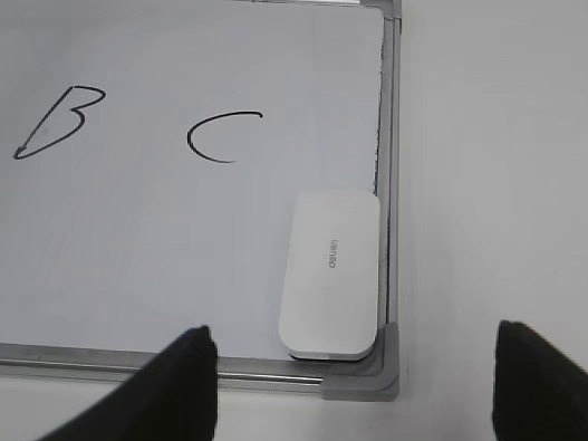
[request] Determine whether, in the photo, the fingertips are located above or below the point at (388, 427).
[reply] above
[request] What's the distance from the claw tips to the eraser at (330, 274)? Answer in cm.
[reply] 23.3 centimetres
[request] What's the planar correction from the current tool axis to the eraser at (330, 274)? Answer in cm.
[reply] 1.2 centimetres to the left / 8.9 centimetres down
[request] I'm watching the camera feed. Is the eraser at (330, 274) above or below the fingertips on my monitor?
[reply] above
